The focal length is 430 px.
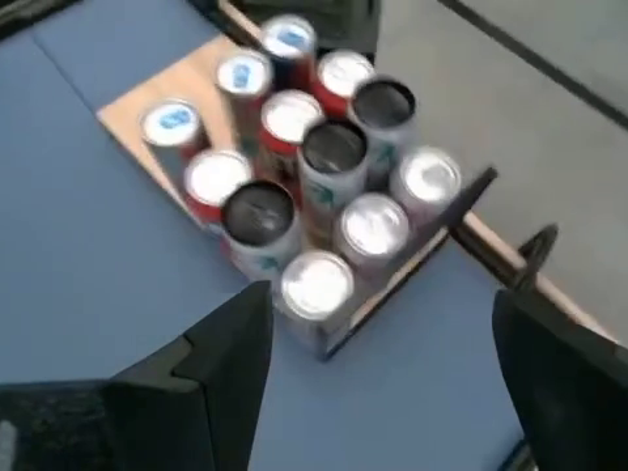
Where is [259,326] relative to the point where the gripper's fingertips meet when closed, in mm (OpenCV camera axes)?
(-30, -1, -20)

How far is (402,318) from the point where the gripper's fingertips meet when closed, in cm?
40.4

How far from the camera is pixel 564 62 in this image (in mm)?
1794

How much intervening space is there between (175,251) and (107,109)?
20.1 cm

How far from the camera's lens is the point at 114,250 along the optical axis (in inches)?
21.43

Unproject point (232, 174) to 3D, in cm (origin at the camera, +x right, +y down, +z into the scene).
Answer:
(-6.9, -5.2, 37.2)

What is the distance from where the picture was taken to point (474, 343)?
482 mm

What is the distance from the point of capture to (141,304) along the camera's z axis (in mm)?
515

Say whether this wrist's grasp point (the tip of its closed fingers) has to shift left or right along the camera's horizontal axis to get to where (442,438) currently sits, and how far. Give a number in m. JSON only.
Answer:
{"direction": "right", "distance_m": 0.119}

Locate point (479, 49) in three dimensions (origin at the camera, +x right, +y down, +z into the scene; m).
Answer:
(0.737, -0.830, 1.837)

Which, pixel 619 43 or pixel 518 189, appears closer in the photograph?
pixel 518 189

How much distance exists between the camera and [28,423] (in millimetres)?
39

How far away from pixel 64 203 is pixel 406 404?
49.3 centimetres

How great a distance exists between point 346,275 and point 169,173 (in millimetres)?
195

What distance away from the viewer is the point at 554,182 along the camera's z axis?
1.540 m

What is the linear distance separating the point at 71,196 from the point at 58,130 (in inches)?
4.48

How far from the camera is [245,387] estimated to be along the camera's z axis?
82mm

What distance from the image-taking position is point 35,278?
20.87 inches

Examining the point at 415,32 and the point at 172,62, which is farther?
the point at 415,32

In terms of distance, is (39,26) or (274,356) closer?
(274,356)

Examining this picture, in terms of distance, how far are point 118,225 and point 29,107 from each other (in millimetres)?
245

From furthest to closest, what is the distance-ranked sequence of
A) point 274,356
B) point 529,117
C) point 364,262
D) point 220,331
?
point 529,117, point 274,356, point 364,262, point 220,331

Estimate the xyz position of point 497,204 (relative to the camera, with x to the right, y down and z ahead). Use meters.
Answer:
(0.672, -0.112, 1.506)

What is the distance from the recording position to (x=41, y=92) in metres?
0.650

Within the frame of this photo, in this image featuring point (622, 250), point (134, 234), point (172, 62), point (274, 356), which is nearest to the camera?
point (274, 356)

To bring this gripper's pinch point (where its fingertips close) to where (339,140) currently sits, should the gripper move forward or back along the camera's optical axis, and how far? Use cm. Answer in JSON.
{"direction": "forward", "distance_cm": 24.6}

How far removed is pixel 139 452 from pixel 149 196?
0.568 meters
